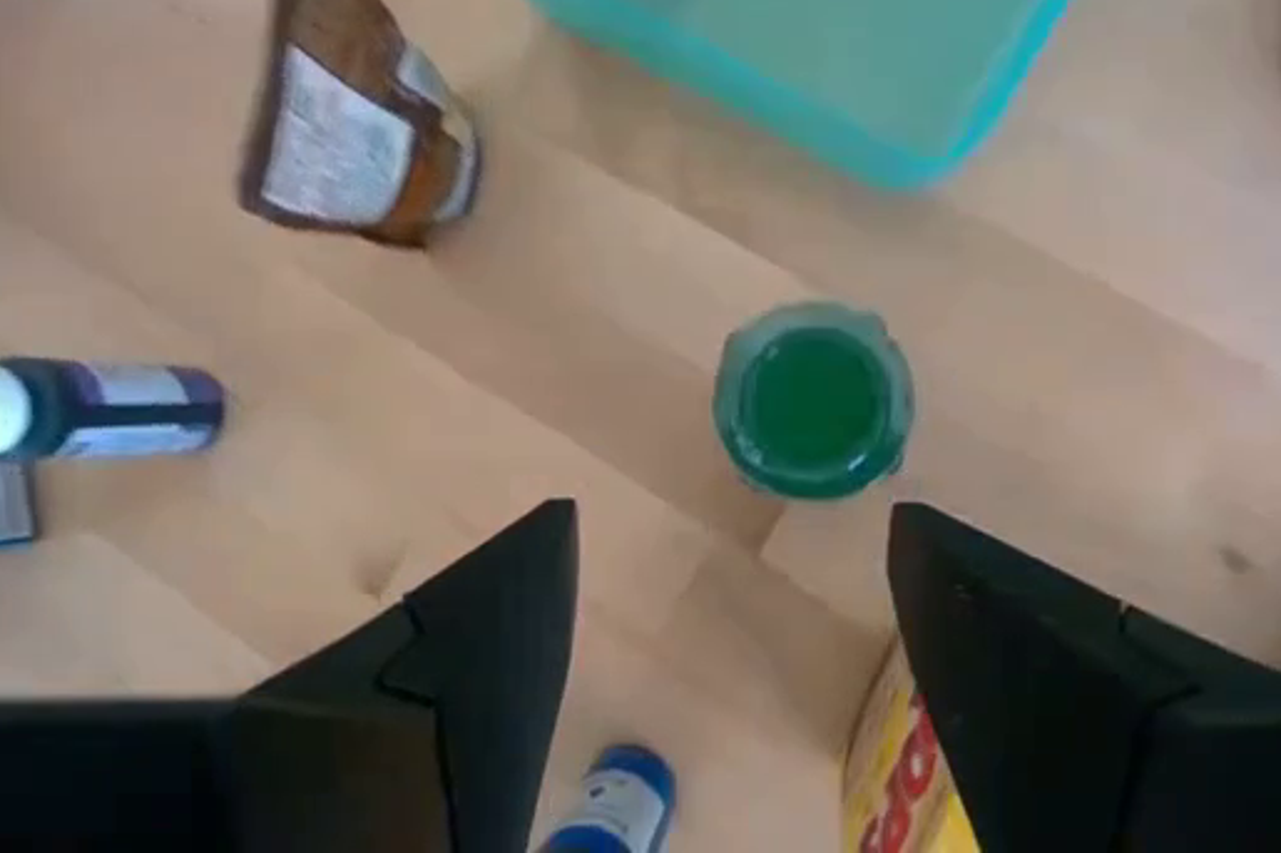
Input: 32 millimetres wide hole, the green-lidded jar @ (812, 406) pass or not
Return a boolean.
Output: False
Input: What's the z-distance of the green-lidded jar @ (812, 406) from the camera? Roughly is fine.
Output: 0.18 metres from the camera.
